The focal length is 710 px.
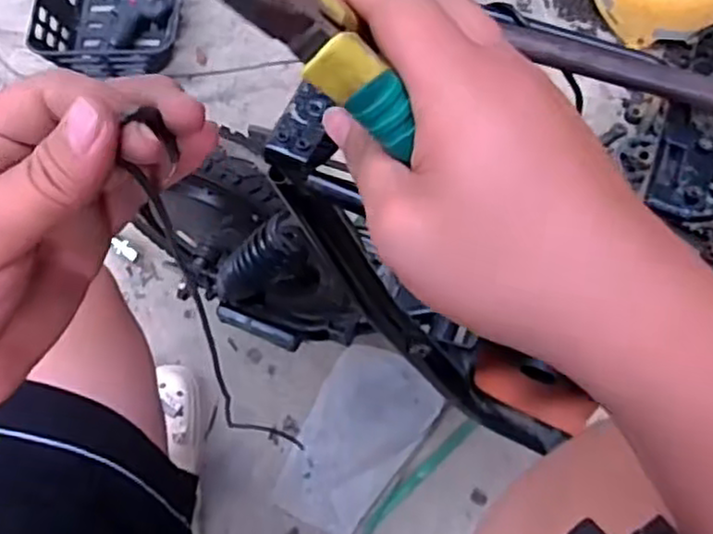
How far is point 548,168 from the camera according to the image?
0.692ft

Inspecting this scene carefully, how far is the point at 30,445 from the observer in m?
0.490

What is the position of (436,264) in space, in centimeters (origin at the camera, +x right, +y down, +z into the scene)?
(2.3, -0.2, 22.4)

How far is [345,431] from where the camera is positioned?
109.3cm

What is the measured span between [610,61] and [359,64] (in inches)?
14.95

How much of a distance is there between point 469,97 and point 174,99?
0.096 metres

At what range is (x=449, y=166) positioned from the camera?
21.3 centimetres

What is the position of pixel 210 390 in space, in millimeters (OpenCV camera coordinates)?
(-230, 183, 1123)

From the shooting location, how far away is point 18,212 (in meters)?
0.209

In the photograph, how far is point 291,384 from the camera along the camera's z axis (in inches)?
44.00

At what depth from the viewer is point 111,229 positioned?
0.923ft

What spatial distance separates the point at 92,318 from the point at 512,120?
0.469 meters

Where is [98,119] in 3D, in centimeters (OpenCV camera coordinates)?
(-7.9, -4.5, 20.5)

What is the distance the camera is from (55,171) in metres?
0.211

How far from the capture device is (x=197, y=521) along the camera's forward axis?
1031mm
